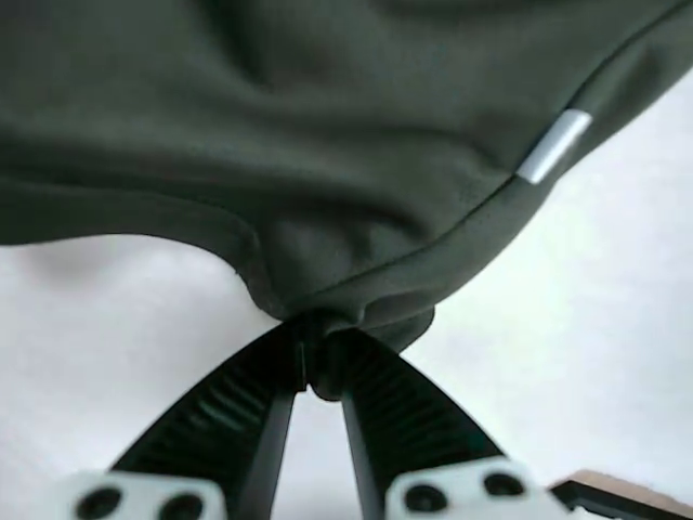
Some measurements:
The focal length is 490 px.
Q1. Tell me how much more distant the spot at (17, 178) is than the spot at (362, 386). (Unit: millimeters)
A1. approximately 22mm

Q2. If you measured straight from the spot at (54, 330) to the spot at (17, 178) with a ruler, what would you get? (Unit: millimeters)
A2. approximately 45mm

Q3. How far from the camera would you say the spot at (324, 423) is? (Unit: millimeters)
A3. approximately 155mm

